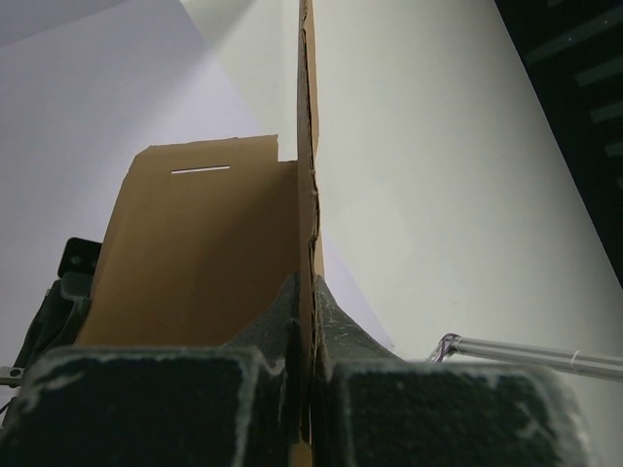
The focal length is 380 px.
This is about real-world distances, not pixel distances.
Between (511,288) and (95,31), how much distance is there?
54.24 inches

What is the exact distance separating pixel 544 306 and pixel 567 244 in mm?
295

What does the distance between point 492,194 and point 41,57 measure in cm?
128.1

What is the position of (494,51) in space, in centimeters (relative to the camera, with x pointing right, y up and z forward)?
(67.6, 68.2, 138.9)

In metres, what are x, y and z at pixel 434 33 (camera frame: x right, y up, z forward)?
(0.403, 0.658, 1.227)

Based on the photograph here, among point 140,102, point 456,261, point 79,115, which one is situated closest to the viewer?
point 79,115

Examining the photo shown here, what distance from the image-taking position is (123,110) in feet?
2.351

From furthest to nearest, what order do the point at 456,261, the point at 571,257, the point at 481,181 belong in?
the point at 571,257
the point at 481,181
the point at 456,261

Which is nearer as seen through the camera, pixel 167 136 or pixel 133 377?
pixel 133 377

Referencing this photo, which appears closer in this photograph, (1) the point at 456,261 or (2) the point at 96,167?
(2) the point at 96,167

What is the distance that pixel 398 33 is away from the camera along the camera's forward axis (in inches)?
45.02

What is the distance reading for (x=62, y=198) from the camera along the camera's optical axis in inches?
25.66

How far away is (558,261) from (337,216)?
1029 millimetres

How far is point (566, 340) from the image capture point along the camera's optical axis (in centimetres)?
144.7

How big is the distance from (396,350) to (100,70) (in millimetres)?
937

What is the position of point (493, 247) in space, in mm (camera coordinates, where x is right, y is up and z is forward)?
(617, -39, 1282)

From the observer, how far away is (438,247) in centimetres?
114.9

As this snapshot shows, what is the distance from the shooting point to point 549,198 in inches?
57.90

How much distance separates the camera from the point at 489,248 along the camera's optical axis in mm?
1269

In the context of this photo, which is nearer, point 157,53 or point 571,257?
point 157,53

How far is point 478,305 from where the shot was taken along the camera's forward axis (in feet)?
4.001

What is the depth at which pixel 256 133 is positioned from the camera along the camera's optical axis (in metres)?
0.848

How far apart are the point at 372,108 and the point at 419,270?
481mm
